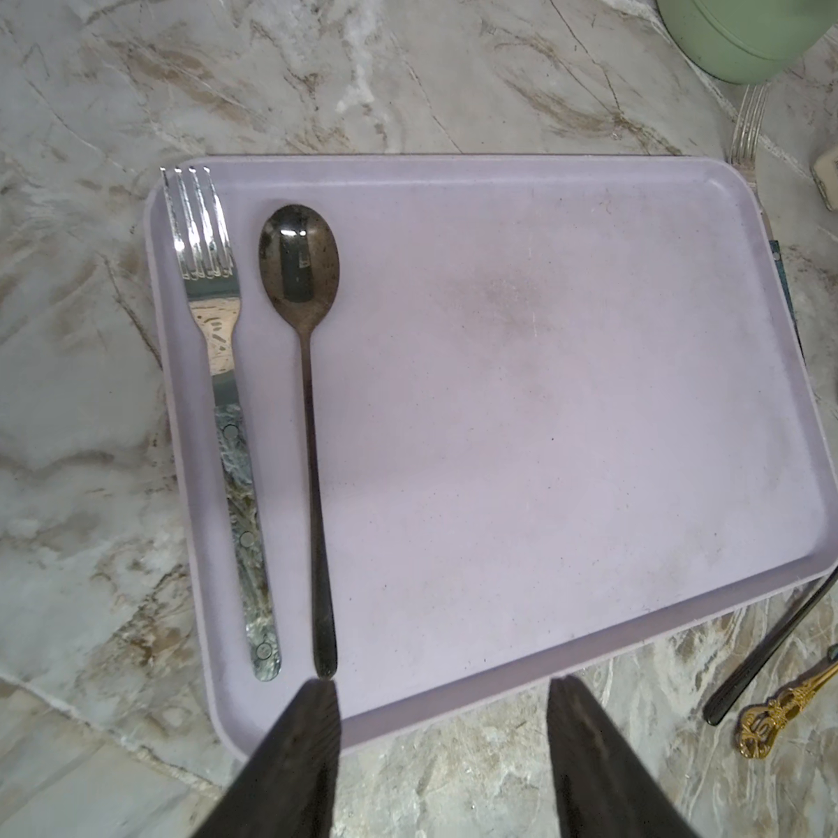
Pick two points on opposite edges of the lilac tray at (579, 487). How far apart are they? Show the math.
True span ≈ 27.1 cm
Edge pixels: (465, 156), (536, 680)
Apparent span = √((536 − 465)² + (680 − 156)²) = 529 px
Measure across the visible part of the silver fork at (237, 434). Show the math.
True span ≈ 22.4 cm
Edge pixels: (187, 166), (280, 660)
Apparent span = √((280 − 187)² + (660 − 166)²) = 503 px
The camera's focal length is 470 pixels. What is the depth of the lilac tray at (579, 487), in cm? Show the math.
Distance = focal length × true span ÷ apparent span = 470 × 27.1 ÷ 529 = 24.1 cm
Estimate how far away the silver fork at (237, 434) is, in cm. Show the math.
Distance = focal length × true span ÷ apparent span = 470 × 22.4 ÷ 503 = 20.9 cm
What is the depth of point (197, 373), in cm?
21.7
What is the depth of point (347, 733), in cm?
21.0
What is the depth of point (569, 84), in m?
0.313
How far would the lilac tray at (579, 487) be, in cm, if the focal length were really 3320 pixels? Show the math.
Distance = focal length × true span ÷ apparent span = 3320 × 27.1 ÷ 529 = 170.1 cm
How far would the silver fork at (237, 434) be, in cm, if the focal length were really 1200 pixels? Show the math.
Distance = focal length × true span ÷ apparent span = 1200 × 22.4 ÷ 503 = 53.4 cm
